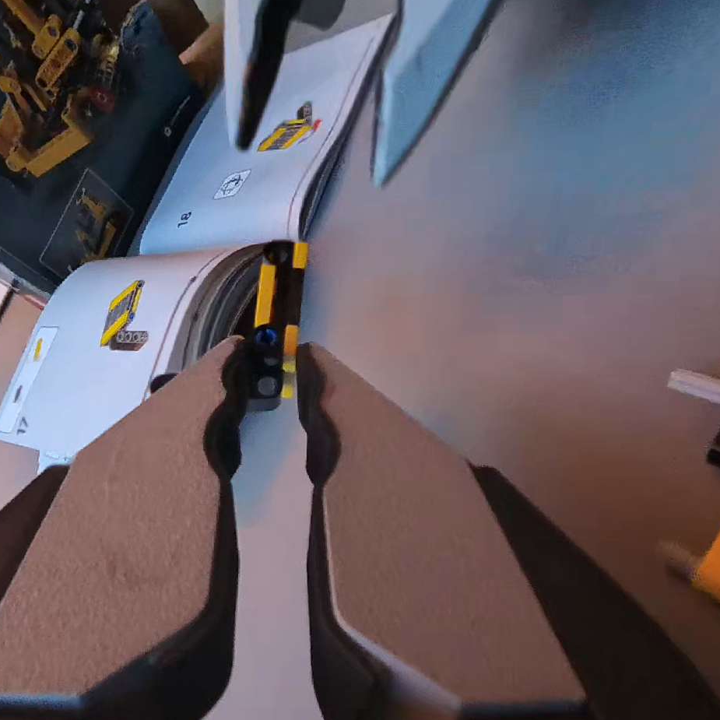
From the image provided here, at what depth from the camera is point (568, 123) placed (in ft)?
0.678

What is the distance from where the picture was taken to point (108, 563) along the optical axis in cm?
7.3

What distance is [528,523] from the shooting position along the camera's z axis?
3.44 inches

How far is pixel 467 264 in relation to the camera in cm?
19.8

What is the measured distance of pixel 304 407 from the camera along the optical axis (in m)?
0.123

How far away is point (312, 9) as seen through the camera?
205 mm

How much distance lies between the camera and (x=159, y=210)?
30.1cm
